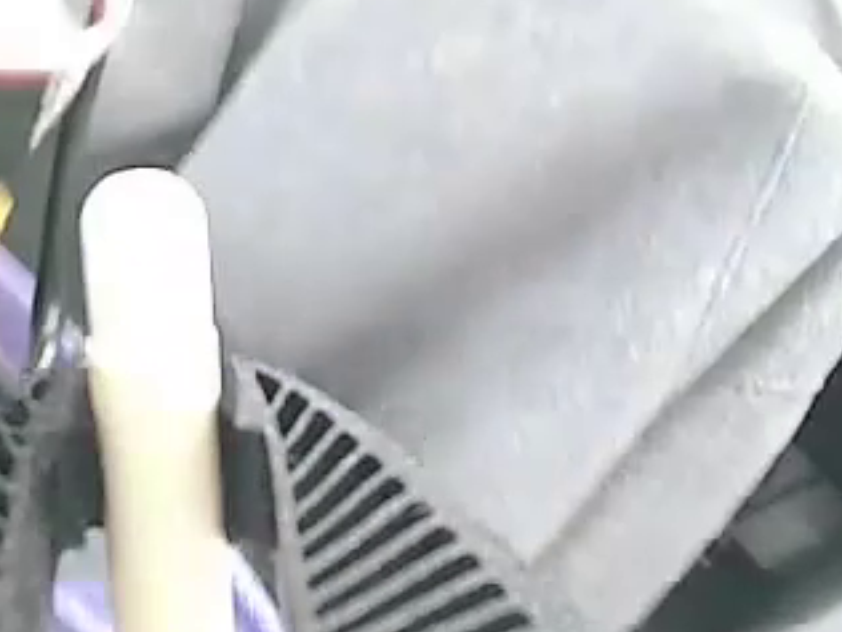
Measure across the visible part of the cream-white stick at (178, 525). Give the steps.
True span ≈ 1.2 cm
Edge pixels: (107, 529), (222, 523)
Span in the image = √((222 − 107)² + (529 − 523)²) = 115 px
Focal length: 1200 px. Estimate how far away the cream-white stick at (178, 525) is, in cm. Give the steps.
Depth = focal length × true span ÷ span in the image = 1200 × 1.2 ÷ 115 = 12.5 cm
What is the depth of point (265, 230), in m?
0.64
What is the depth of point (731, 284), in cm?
55.9
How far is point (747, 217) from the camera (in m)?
0.55
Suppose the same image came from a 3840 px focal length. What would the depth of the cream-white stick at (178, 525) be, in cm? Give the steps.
Depth = focal length × true span ÷ span in the image = 3840 × 1.2 ÷ 115 = 40.1 cm
